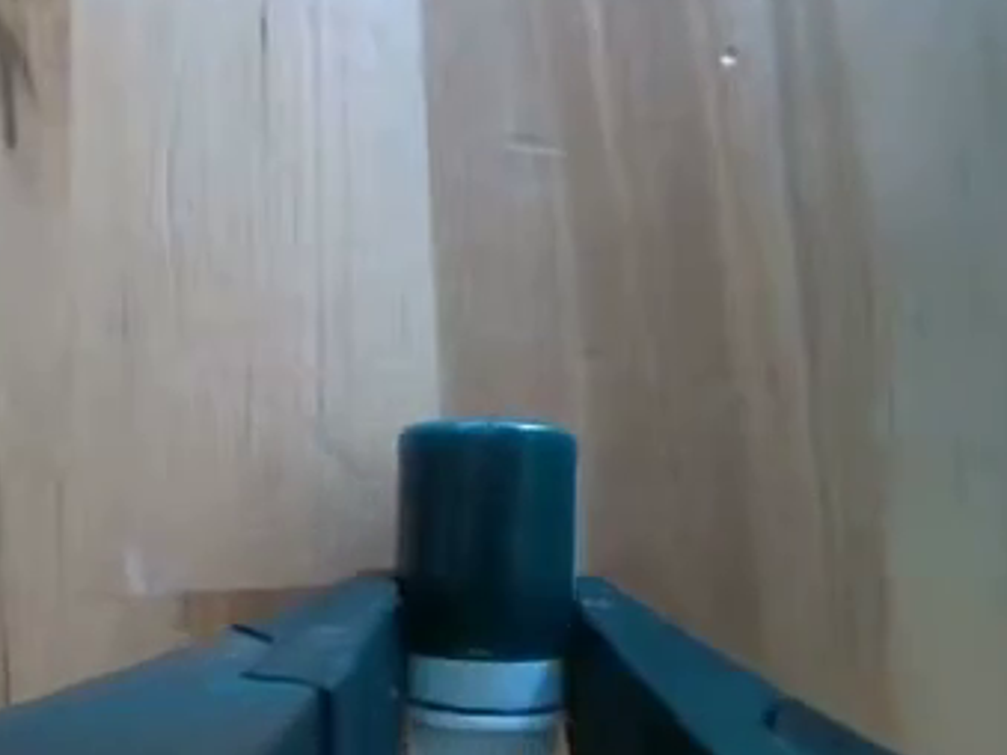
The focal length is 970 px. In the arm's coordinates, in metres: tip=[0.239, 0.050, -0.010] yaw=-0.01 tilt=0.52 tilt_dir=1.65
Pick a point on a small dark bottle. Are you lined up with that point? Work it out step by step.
Small dark bottle: pixel (488, 533)
Where the gripper would land: (492, 613)
Gap right in the image ≈ -0.001 m
Gap up in the image ≈ 0.008 m
Image right, in the arm's axes = (cos(yaw), sin(yaw)) = (cos(-0.01), sin(-0.01)) = (1.000, -0.010)
Image up, in the arm's axes = (-sin(yaw), cos(yaw)) = (0.010, 1.000)
Move = gap right × image right + gap up × image up = -0.001 × (1.000, -0.010) + 0.008 × (0.010, 1.000) = (-0.001, 0.008) m
New position = tip + move = (0.239, 0.050) + (-0.001, 0.008) = (0.238, 0.058) m
Length of the move = √((-0.001)² + 0.008²) = 0.008 m
Lined up (within 0.02 m)? 0.008 < 0.02, so yes
